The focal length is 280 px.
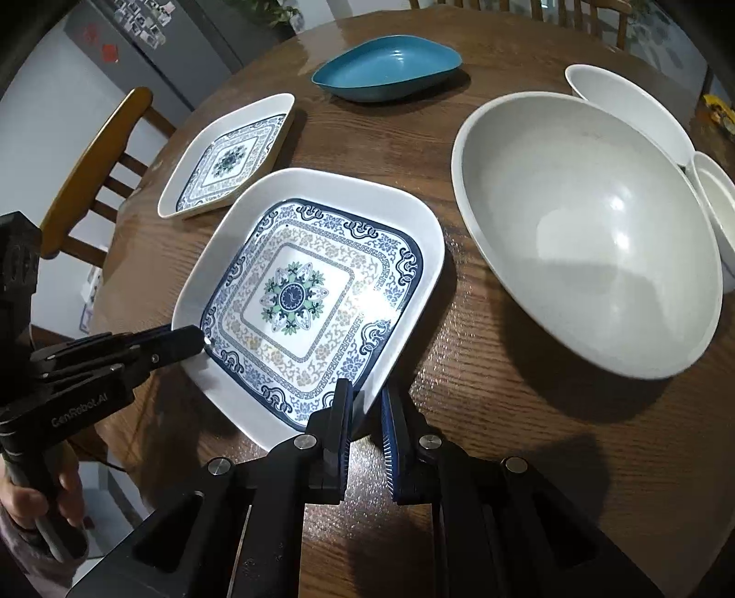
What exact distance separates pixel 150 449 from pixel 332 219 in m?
0.226

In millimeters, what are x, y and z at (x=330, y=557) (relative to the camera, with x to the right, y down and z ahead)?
(-19, 130, 109)

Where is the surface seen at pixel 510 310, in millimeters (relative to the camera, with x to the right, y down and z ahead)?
(70, -2, 124)

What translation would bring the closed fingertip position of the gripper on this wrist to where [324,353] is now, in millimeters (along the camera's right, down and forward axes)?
(-22, -17, 9)

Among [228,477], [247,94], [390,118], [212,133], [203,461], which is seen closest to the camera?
[228,477]

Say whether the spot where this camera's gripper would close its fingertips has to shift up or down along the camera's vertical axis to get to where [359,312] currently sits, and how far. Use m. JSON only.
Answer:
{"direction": "up", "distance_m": 0.037}

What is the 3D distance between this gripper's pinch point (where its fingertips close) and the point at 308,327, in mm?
45

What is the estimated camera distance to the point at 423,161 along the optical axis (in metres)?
0.163

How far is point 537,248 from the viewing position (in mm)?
120

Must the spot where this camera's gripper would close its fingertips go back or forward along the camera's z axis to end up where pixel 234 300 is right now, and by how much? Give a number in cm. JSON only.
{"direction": "forward", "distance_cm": 3.5}

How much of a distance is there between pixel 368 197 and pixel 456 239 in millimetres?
54

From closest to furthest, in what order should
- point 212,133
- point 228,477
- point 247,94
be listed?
point 228,477
point 212,133
point 247,94

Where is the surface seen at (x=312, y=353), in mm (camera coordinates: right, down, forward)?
(-27, 20, 140)

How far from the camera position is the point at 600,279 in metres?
0.106

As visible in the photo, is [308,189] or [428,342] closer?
[428,342]

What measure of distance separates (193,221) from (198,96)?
128.6 cm

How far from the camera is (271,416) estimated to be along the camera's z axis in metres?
0.136

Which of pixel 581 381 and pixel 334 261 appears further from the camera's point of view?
pixel 334 261

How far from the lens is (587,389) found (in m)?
0.101

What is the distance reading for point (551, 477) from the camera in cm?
9.5

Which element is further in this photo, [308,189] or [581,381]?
[308,189]

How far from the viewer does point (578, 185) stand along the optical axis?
0.368 feet

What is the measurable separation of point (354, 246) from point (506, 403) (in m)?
0.111

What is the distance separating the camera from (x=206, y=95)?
2.792ft

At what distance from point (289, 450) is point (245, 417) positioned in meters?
0.075

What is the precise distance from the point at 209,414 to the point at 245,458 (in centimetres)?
3.9

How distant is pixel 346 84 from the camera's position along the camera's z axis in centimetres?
21.7
